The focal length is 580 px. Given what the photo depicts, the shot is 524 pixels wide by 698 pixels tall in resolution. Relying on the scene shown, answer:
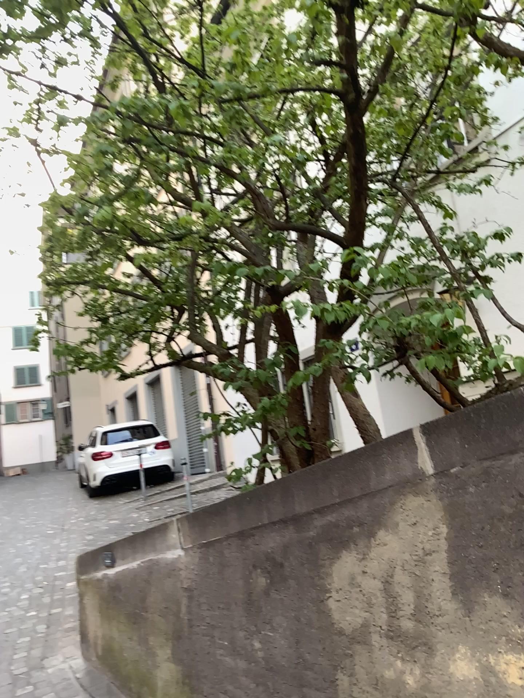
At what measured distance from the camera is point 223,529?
246cm

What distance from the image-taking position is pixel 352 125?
2.04 m

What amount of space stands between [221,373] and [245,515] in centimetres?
58

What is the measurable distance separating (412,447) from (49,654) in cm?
324

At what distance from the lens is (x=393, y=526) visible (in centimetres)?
175

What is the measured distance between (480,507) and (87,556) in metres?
2.72

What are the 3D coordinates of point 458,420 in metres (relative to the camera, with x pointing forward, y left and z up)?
(1.58, -0.53, -0.20)

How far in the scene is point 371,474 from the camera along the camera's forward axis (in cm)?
183

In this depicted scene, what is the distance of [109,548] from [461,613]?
239 cm

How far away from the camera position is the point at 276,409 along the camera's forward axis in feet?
7.14

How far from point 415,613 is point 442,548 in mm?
220

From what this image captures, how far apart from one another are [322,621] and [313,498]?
398 mm

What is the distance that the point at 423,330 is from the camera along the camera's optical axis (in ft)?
5.39

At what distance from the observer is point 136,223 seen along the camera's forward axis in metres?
2.57

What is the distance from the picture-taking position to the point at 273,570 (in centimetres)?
219

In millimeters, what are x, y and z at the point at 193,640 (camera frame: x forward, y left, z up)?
(2607, 309, -1312)

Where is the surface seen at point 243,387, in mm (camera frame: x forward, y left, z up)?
(2406, 83, -166)

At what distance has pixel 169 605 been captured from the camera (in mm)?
2791
